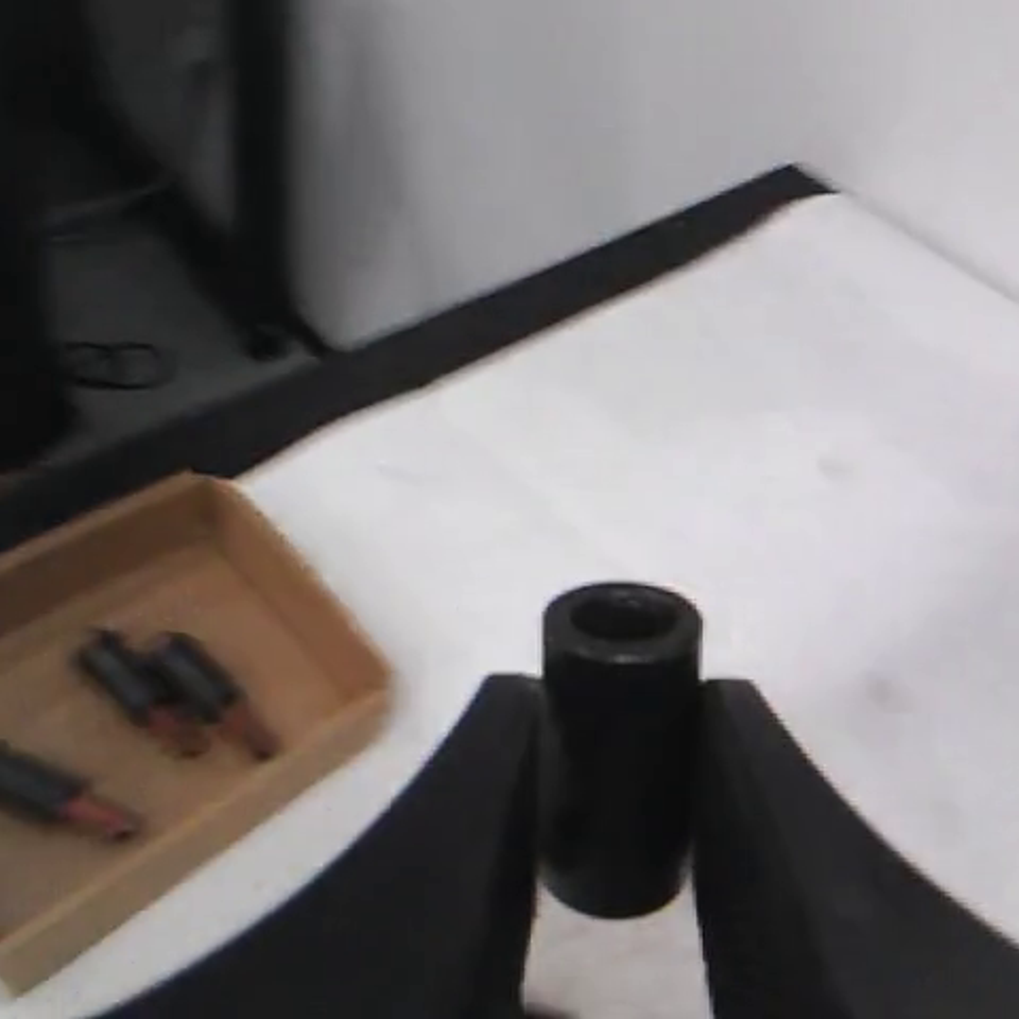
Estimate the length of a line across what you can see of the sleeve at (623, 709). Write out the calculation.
Actual size ≈ 3.6 cm
Edge pixels: (623, 582), (623, 918)
Size in pixels = 918 − 582 = 336 px
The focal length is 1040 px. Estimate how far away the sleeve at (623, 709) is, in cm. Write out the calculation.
Distance = focal length × actual size ÷ size in pixels = 1040 × 3.6 ÷ 336 = 11.1 cm
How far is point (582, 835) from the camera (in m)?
0.113
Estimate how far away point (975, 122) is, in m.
0.624
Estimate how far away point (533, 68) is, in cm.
89.1
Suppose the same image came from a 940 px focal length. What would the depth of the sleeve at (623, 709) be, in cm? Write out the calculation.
Distance = focal length × actual size ÷ size in pixels = 940 × 3.6 ÷ 336 = 10.1 cm
